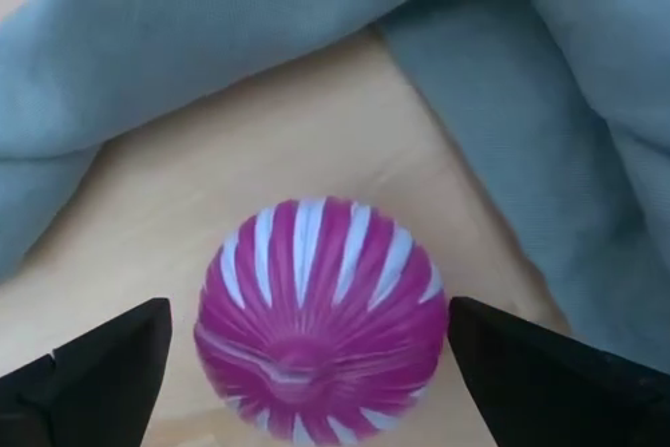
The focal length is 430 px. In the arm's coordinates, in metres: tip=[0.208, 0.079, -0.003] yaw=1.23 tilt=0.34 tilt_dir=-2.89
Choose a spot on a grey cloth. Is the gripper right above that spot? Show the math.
Grey cloth: at (178, 94)
Where the gripper would land: (313, 320)
Error right in the picture ≈ -0.032 m
Error up in the picture ≈ 0.055 m
Picture right, in the arm's axes = (cos(yaw), sin(yaw)) = (cos(1.23), sin(1.23)) = (0.334, 0.942)
Picture up, in the arm's axes = (-sin(yaw), cos(yaw)) = (-0.942, 0.334)
Move = error right × picture right + error up × picture up = -0.032 × (0.334, 0.942) + 0.055 × (-0.942, 0.334) = (-0.062, -0.012) m
New position = tip + move = (0.208, 0.079) + (-0.062, -0.012) = (0.146, 0.067) m
Distance to move = √((-0.062)² + (-0.012)²) = 0.063 m
Lined up (within 0.02 m)? 0.063 ≥ 0.02, so no
